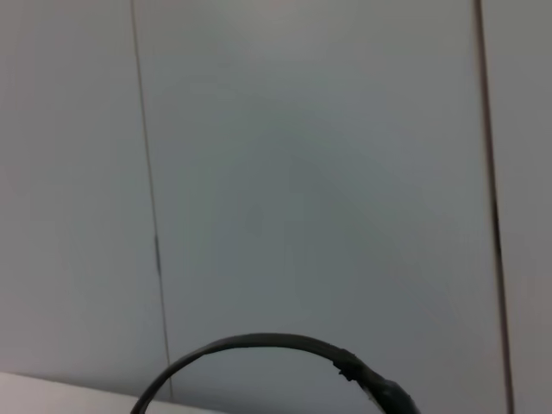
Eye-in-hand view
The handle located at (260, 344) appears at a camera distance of 57.6 cm.
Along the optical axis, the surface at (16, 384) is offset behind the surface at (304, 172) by 21.9 cm.
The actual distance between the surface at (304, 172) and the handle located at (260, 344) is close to 19.8 cm.
